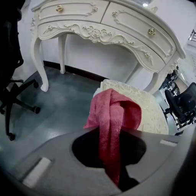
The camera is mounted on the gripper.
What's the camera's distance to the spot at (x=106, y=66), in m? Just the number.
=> 0.687
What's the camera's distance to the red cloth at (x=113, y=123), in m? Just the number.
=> 0.080
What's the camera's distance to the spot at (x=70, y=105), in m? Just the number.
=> 0.570
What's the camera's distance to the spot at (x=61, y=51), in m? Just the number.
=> 0.516
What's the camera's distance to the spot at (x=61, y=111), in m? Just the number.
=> 0.514
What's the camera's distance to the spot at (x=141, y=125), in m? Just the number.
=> 0.121
